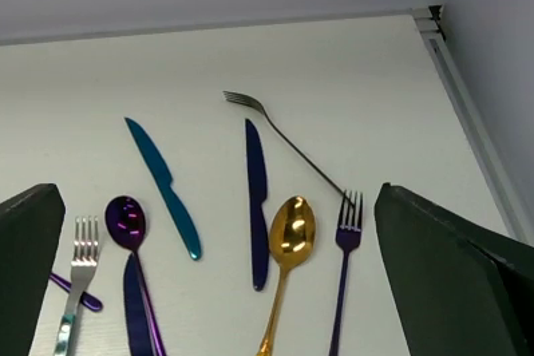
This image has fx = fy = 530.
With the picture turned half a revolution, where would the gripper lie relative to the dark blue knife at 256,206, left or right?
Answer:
Right.
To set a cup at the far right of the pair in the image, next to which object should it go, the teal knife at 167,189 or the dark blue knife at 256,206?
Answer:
The dark blue knife.
